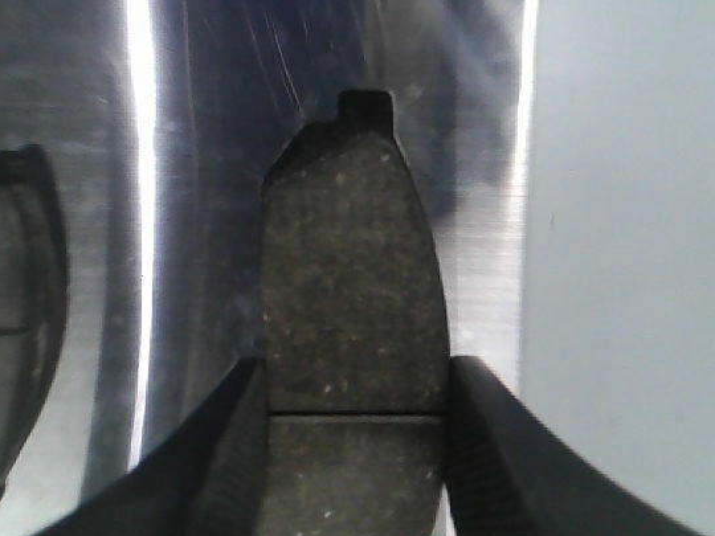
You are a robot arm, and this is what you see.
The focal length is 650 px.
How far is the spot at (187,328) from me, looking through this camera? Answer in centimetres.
It's about 22.6 cm away.
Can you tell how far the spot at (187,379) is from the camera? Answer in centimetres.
Roughly 22.7 cm.
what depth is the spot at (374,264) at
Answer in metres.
I'd estimate 0.113 m.
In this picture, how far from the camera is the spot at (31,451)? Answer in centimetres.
Close to 22.7 cm.
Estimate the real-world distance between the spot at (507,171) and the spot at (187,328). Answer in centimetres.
Just about 12.2 cm.
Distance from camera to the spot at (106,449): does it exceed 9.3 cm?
yes
